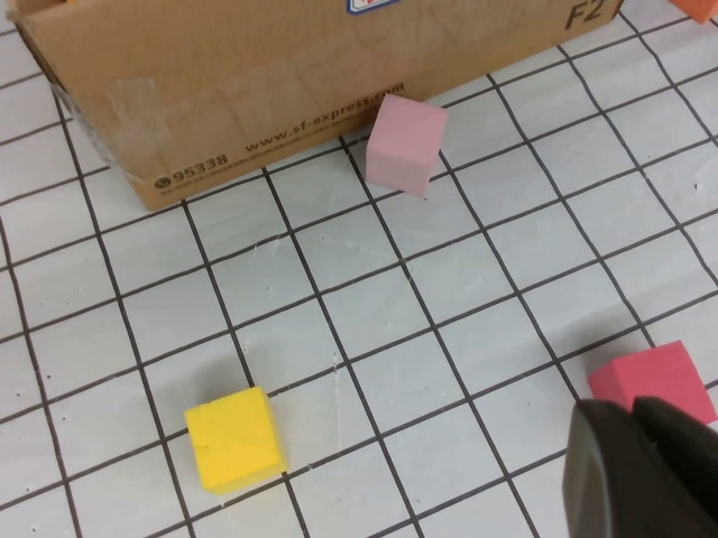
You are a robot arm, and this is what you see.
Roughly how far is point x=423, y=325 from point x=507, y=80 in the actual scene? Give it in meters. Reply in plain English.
The distance of point x=423, y=325 from point x=507, y=80 is about 0.168 meters.
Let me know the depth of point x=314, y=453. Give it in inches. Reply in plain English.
Point x=314, y=453 lies at roughly 13.2 inches from the camera.
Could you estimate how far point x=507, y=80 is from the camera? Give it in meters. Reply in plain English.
In camera coordinates, point x=507, y=80 has a depth of 0.416 meters.
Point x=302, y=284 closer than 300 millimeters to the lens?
No.
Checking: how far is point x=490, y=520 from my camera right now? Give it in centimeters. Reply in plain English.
Point x=490, y=520 sits 32.1 centimeters from the camera.
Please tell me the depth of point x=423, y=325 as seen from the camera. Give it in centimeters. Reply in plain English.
The depth of point x=423, y=325 is 35.8 centimeters.
